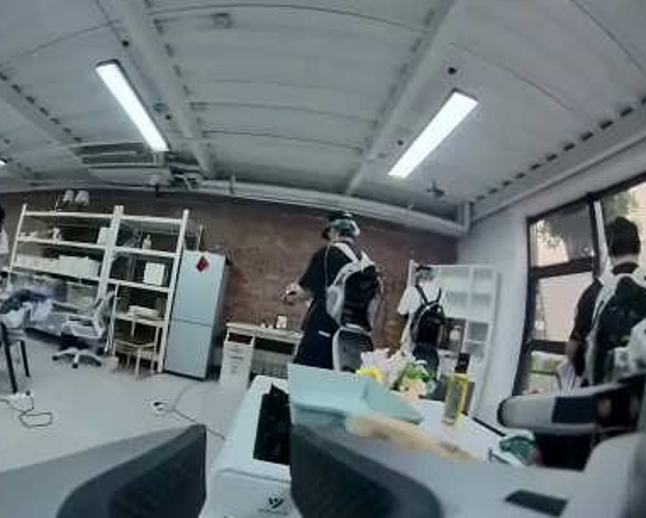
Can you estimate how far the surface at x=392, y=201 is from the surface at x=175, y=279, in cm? 330
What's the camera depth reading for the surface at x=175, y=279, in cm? 263
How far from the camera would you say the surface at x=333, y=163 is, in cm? 341
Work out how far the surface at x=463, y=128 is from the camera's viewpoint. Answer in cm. 247
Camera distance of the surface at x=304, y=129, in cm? 279
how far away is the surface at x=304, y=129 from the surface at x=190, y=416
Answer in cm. 309
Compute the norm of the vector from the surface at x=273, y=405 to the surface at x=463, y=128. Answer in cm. 300
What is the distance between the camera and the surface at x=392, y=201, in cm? 406
